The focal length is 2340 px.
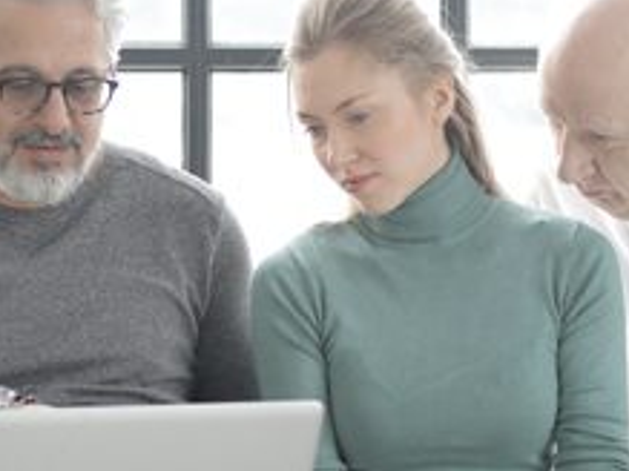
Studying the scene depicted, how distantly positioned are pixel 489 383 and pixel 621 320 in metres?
0.17

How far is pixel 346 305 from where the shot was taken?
8.07ft

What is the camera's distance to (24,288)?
96.8 inches

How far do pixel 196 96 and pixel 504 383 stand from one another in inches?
28.0

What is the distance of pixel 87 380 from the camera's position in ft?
8.01

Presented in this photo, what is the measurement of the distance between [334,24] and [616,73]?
12.1 inches

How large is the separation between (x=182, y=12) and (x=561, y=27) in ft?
1.94

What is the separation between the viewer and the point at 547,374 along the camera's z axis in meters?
2.45

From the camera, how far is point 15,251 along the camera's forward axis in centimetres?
248

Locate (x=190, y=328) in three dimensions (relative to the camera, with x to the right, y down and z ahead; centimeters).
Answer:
(-13, 10, 252)

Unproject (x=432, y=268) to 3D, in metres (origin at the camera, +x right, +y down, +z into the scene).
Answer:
(0.12, 0.04, 2.49)

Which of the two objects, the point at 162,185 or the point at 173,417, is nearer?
the point at 173,417

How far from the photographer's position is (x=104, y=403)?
8.02ft

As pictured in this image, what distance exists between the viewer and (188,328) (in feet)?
8.26

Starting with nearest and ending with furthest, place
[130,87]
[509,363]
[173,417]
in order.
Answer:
[173,417]
[509,363]
[130,87]

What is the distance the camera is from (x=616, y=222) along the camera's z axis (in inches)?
104

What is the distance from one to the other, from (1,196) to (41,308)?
143mm

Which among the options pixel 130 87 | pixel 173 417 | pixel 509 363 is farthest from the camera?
pixel 130 87

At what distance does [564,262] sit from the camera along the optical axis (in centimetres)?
249

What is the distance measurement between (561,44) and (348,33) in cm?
25

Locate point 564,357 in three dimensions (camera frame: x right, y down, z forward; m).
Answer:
(0.26, 0.13, 2.47)

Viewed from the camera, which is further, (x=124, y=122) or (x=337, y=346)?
(x=124, y=122)

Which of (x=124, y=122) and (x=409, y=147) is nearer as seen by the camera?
(x=409, y=147)
